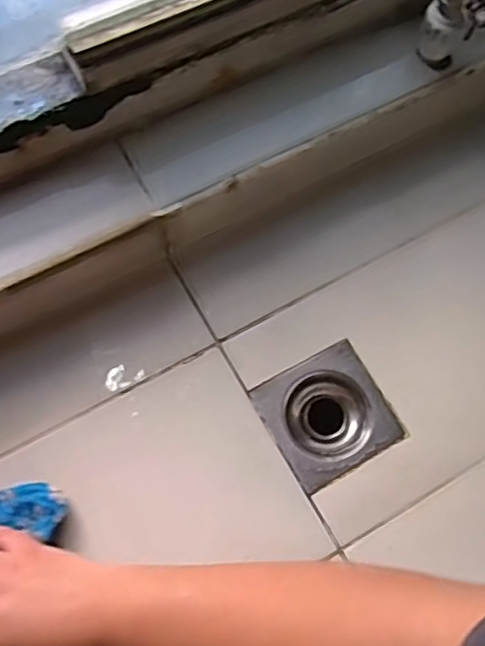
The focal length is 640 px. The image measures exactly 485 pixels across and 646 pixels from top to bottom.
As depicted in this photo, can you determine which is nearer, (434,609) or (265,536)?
(434,609)

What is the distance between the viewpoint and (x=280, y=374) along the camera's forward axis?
55.7 centimetres

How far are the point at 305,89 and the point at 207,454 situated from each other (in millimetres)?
353

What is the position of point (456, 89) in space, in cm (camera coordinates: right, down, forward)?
(20.0, -21.8, 59.9)

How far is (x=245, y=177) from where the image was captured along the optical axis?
1.797ft

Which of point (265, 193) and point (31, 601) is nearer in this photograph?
point (31, 601)

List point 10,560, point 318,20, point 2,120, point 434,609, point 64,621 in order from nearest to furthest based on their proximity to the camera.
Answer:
point 434,609
point 64,621
point 10,560
point 2,120
point 318,20

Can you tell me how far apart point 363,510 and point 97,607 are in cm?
22.3

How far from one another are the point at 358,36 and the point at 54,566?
51.6cm

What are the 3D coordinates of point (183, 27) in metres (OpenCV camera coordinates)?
(-0.045, -0.228, 0.502)

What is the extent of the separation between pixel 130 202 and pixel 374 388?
27.7cm

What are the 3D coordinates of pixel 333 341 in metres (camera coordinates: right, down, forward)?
(0.082, 0.017, 0.571)

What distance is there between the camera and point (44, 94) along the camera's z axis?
1.648ft

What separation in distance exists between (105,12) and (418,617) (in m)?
0.44

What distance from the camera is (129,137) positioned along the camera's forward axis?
55.4 cm

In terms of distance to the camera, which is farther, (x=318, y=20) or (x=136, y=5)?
(x=318, y=20)

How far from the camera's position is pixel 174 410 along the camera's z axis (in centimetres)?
54.0

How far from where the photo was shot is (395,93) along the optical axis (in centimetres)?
62.4

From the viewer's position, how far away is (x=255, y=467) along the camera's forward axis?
525 millimetres

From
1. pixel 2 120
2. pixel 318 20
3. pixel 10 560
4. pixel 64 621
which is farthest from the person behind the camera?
pixel 318 20

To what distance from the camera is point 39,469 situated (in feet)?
1.72

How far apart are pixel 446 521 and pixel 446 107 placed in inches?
14.90

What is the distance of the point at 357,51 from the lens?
0.61m
